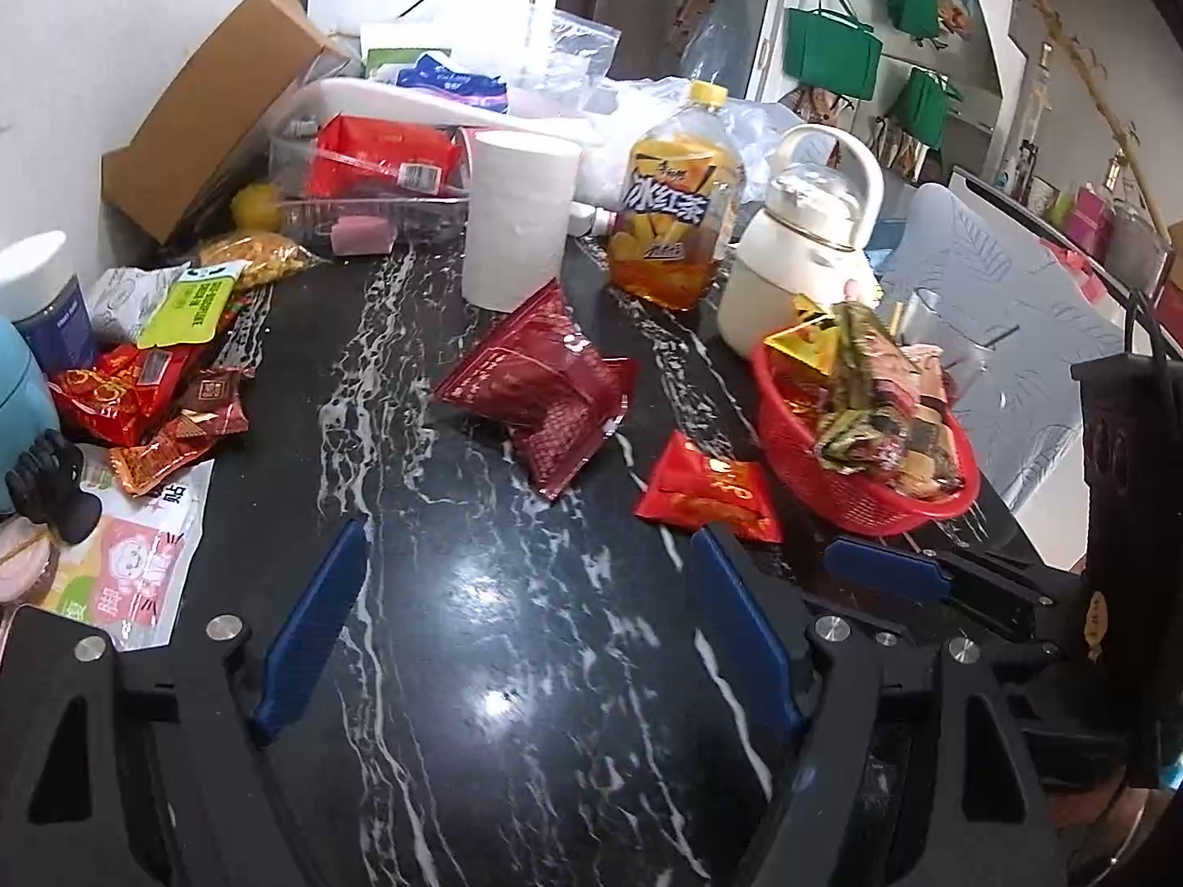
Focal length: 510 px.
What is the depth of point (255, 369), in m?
0.296
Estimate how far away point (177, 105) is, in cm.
30.0
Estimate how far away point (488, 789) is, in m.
0.141
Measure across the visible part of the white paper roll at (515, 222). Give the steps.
Physical span ≈ 7.2 cm
Opposite edges: (468, 214), (566, 231)
Span in the image = sqrt((566 - 468)^2 + (231 - 214)^2) = 99 px
